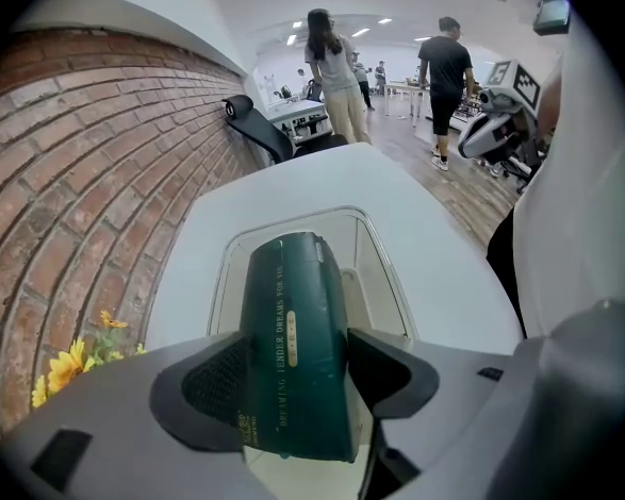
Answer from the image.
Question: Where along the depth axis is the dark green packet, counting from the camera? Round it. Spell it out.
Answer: nine centimetres

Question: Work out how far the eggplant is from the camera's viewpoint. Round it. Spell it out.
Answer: eggplant not found

